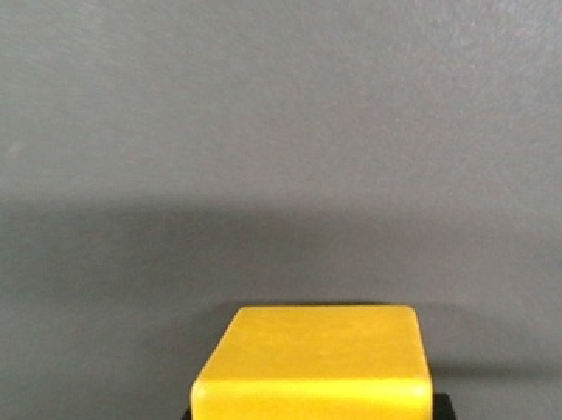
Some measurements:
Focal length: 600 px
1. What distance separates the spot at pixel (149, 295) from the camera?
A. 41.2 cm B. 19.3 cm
B
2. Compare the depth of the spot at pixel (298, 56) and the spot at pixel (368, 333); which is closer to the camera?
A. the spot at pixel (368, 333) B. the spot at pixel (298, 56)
A
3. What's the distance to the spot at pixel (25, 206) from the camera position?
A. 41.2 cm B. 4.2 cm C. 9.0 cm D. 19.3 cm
D
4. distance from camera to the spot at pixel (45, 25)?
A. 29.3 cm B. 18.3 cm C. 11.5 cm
B
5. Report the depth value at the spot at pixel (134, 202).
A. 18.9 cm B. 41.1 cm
A
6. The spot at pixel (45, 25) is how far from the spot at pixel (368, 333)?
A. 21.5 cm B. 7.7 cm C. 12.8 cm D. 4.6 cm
C
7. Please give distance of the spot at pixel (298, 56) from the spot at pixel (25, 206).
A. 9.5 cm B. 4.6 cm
A
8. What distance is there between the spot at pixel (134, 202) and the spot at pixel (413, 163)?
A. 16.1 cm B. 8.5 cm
B
